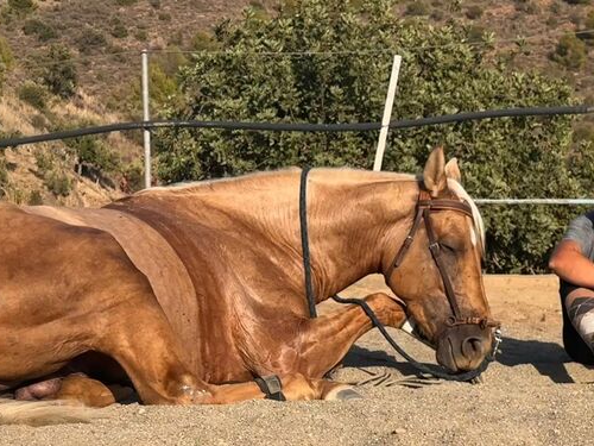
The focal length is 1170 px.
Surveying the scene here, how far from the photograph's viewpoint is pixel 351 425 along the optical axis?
3889 mm

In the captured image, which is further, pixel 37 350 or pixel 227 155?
pixel 227 155

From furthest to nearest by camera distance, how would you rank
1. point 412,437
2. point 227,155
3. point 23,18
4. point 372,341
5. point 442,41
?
point 23,18
point 442,41
point 227,155
point 372,341
point 412,437

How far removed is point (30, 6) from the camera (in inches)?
1912

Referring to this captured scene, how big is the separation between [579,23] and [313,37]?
31611mm

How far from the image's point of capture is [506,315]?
874cm

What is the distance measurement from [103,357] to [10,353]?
38cm

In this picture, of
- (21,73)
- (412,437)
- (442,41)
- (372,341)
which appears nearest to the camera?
(412,437)

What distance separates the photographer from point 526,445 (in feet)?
11.9

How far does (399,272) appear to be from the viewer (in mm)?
5207

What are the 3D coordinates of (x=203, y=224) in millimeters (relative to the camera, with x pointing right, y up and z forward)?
(-416, -5, 5223)

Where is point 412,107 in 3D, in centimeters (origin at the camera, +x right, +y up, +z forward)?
(168, 167, 1695)

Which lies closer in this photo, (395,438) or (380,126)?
(395,438)

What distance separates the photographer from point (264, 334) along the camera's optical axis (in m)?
4.93

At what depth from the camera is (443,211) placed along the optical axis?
5.10 metres

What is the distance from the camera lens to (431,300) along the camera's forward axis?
5089 millimetres

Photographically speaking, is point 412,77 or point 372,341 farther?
point 412,77

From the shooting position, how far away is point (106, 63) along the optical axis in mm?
41935

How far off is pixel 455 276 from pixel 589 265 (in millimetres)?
827

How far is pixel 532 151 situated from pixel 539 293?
27.3 ft

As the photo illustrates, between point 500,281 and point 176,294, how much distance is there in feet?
18.4

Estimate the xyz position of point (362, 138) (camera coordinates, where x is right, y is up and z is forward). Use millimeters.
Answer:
(909, 1163, 16133)

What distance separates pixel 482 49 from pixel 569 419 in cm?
1570
